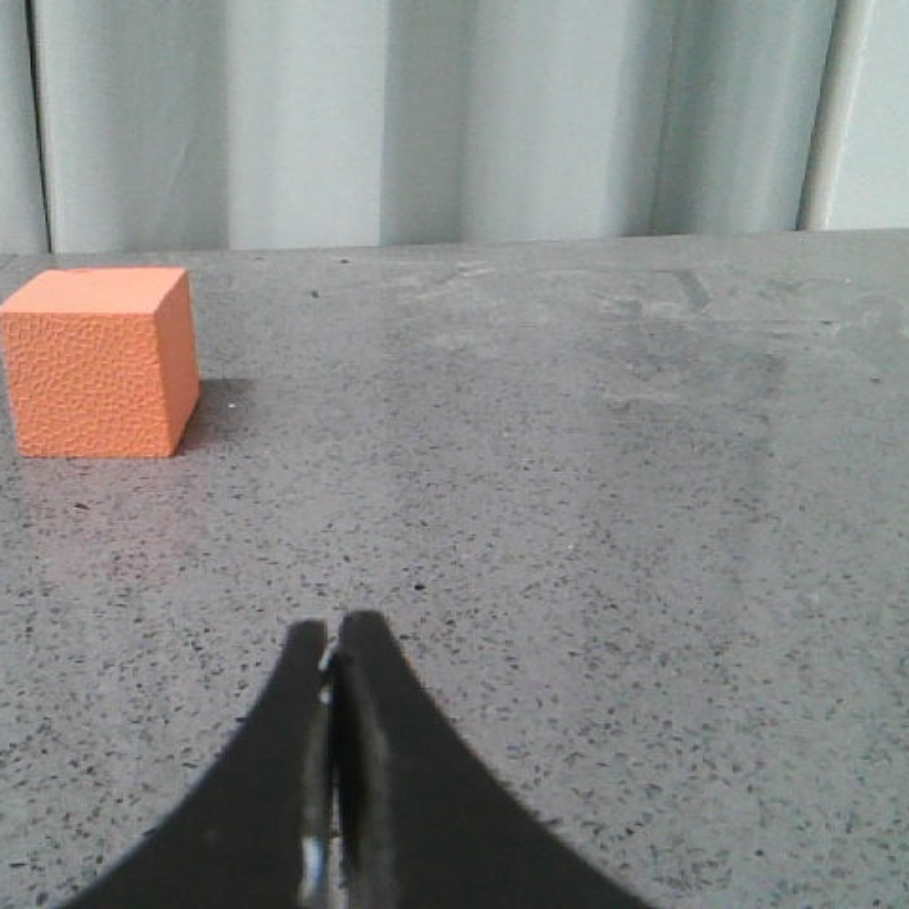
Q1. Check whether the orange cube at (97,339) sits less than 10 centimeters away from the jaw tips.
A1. no

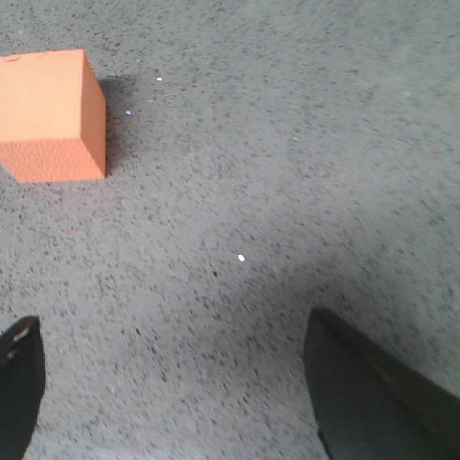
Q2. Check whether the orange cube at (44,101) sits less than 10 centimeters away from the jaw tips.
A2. no

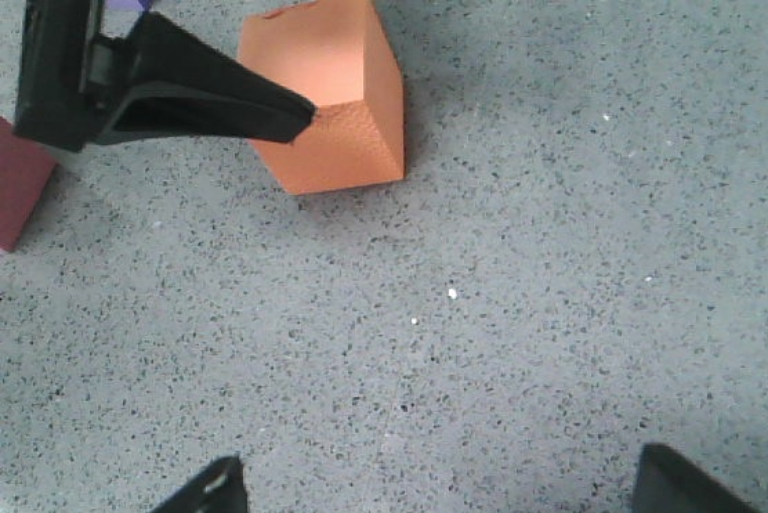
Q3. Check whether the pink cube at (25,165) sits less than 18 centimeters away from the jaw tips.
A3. no

